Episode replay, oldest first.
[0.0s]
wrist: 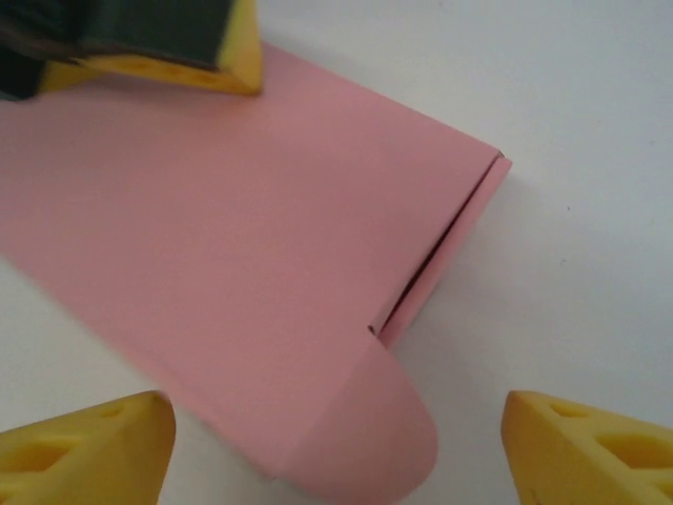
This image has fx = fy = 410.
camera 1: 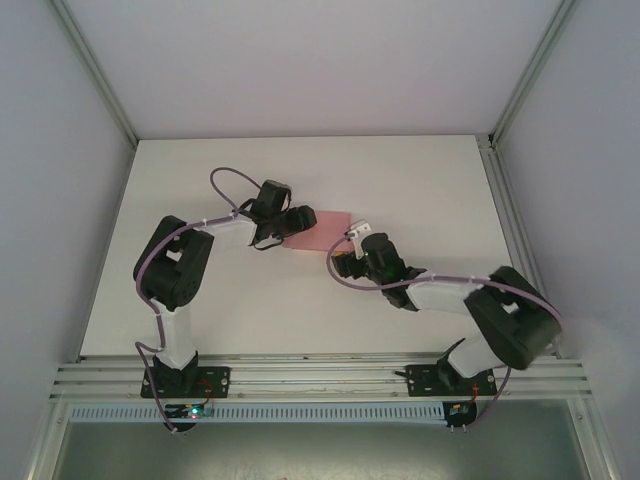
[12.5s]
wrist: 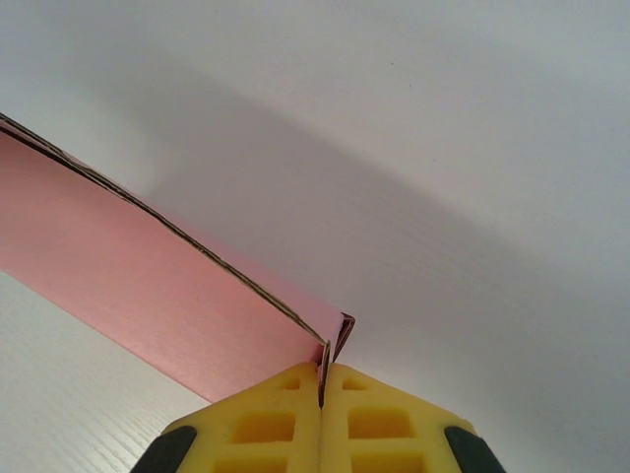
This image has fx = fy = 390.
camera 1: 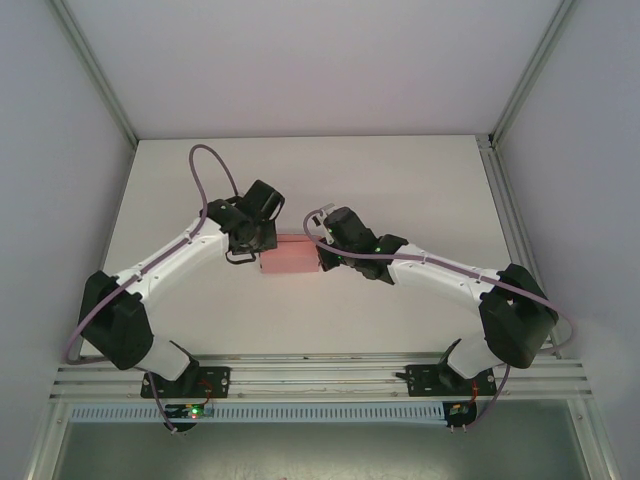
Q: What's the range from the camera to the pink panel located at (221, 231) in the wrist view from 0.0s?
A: Estimated at 13.9 cm.
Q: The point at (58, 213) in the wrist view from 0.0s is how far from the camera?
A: I'd estimate 14.4 cm.
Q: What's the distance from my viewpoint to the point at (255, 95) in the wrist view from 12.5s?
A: 26.0 cm.
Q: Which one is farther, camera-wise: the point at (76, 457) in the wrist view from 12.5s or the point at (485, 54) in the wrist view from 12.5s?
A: The point at (485, 54) in the wrist view from 12.5s, I'd say.
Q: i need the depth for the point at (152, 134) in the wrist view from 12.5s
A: 25.8 cm.
